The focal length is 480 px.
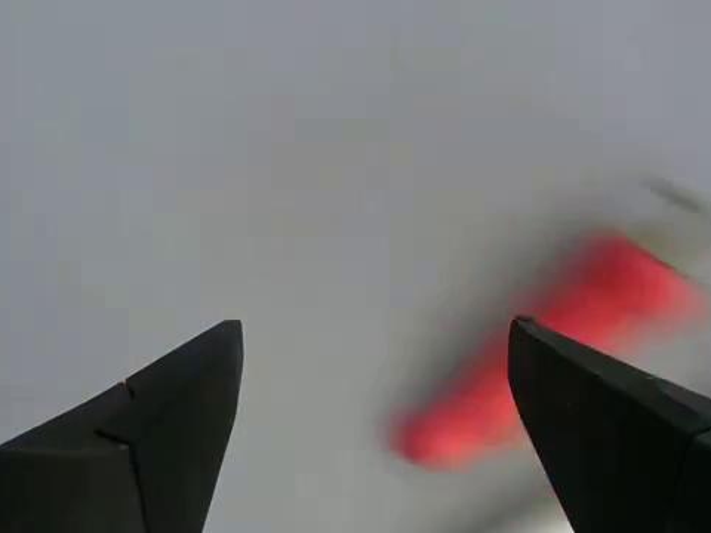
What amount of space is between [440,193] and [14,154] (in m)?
0.174

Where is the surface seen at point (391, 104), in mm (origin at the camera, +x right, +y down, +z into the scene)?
(13, -58, 173)

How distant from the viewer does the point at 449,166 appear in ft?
0.579

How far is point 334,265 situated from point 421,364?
54 mm

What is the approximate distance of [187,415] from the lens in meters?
0.073

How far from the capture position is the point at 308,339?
0.201m

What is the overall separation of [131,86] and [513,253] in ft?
0.519

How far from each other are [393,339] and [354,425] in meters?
0.044

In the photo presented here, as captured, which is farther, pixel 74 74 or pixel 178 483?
pixel 74 74

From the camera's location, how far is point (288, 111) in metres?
0.177

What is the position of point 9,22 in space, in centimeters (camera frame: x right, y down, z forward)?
(-13.4, -9.4, 17.9)

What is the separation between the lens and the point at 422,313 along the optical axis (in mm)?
193

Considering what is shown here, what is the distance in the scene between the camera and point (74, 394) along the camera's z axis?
0.224 m

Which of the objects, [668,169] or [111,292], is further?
[111,292]

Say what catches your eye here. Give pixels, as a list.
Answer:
- red chili (599, 301)

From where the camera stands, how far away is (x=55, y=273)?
206 mm

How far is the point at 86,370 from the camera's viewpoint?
218 mm
